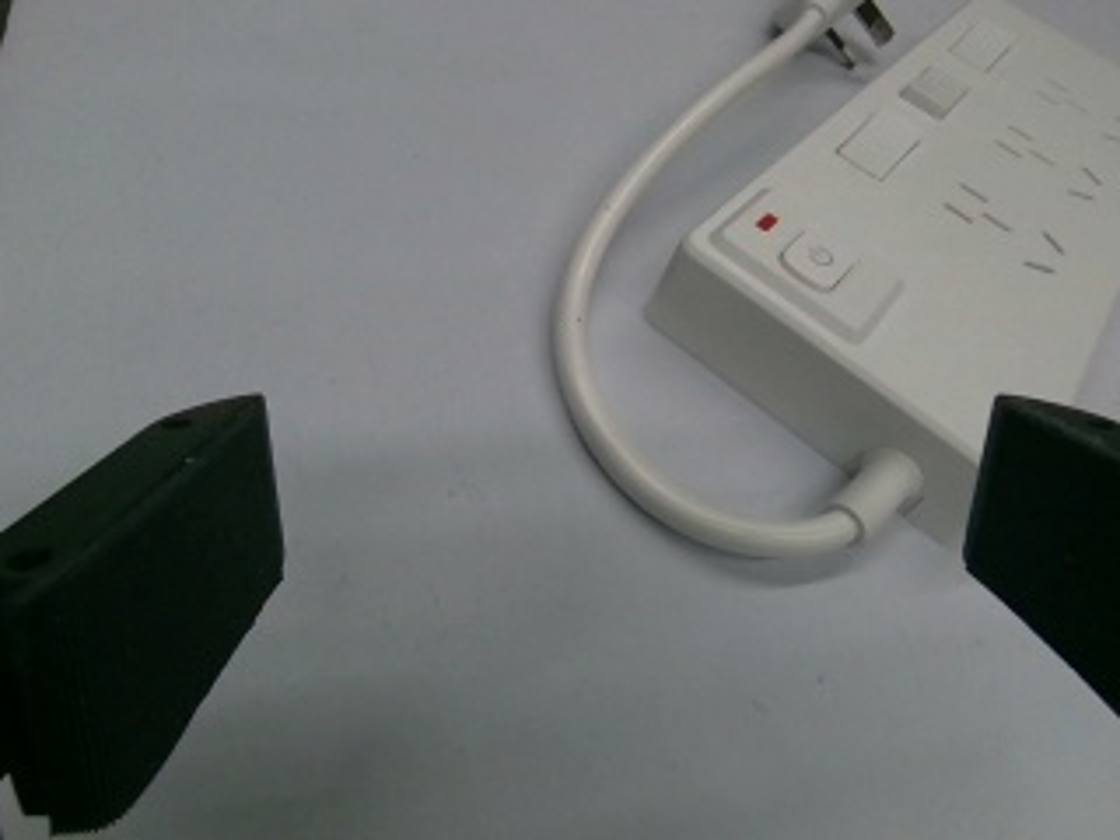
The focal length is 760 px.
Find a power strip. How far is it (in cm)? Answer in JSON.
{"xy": [890, 288], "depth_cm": 16.4}
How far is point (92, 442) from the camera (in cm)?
13.0
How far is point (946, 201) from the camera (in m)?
0.19
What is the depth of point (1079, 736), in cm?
14.4
